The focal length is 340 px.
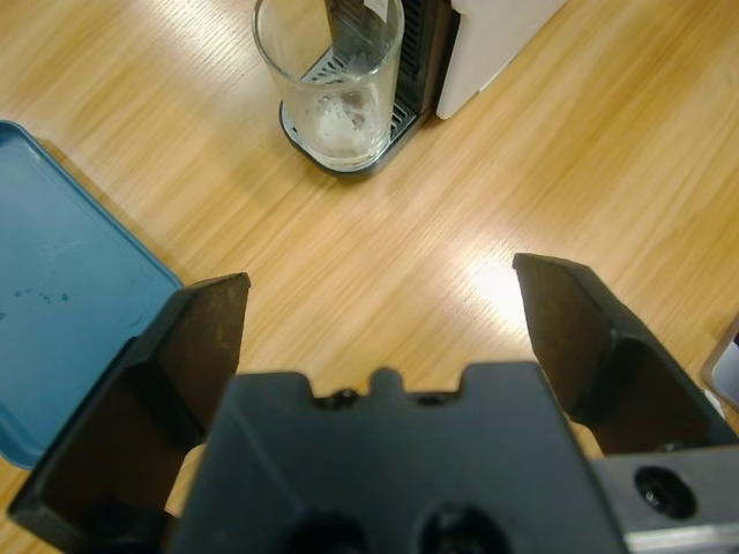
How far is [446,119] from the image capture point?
27.3cm

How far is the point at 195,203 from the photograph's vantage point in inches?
10.25

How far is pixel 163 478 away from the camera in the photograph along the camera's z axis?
0.261ft

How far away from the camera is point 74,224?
0.255 meters

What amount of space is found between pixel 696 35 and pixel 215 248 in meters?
0.455

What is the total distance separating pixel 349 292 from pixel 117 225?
178mm

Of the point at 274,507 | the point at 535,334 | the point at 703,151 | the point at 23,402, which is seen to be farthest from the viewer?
the point at 703,151

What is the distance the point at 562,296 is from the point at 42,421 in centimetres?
33.7

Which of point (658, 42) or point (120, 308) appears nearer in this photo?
point (120, 308)

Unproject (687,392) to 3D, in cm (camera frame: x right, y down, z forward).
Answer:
(5.8, 1.7, 6.3)

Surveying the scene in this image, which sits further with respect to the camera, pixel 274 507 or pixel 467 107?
pixel 467 107

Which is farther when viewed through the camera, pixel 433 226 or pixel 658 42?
pixel 658 42

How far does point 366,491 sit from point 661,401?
0.210 ft

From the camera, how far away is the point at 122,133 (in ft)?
0.870

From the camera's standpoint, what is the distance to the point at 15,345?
244mm

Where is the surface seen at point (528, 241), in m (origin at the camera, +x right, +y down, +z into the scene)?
(0.116, -0.044, 0.264)

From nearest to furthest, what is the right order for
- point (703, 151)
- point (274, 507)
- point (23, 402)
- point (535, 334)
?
point (274, 507) < point (535, 334) < point (23, 402) < point (703, 151)

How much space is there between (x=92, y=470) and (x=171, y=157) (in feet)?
0.883

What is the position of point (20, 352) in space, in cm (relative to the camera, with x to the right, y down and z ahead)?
(-26.2, 3.9, 24.4)

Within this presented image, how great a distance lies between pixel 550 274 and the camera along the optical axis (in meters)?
0.103

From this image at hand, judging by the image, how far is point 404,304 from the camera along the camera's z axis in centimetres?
25.6

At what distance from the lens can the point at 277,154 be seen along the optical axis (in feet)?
0.874

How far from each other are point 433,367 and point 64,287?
279 millimetres
